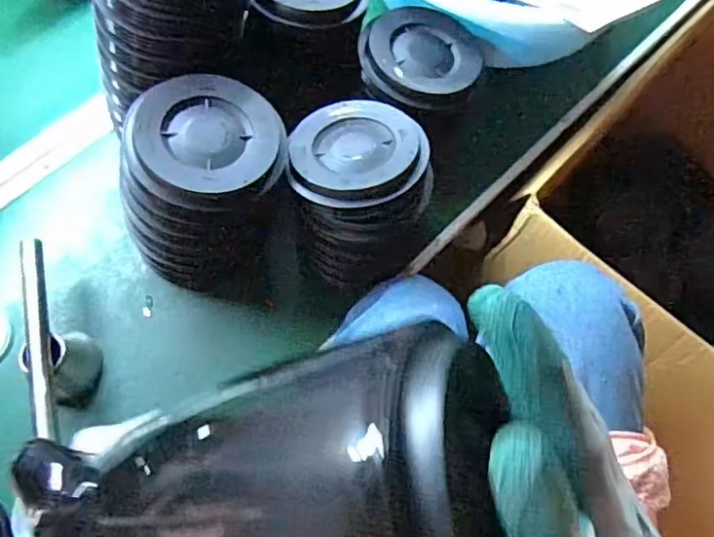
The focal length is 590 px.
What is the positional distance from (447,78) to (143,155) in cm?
28.7

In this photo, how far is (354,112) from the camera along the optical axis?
51.4cm

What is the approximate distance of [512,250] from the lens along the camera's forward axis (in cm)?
60.8

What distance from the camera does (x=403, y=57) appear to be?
1.786 feet

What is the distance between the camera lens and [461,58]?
0.556 m

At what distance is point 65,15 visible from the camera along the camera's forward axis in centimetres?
69.3

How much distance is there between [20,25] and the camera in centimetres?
66.5

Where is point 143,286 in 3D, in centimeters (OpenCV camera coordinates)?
(-20.7, 1.5, 56.6)

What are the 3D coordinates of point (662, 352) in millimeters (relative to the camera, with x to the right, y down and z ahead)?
(281, 75, 558)

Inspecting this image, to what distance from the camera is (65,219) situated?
0.580 m

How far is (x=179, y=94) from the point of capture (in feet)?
1.505

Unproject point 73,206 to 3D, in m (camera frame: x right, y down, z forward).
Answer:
(-0.286, -0.065, 0.584)

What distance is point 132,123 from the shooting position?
434mm
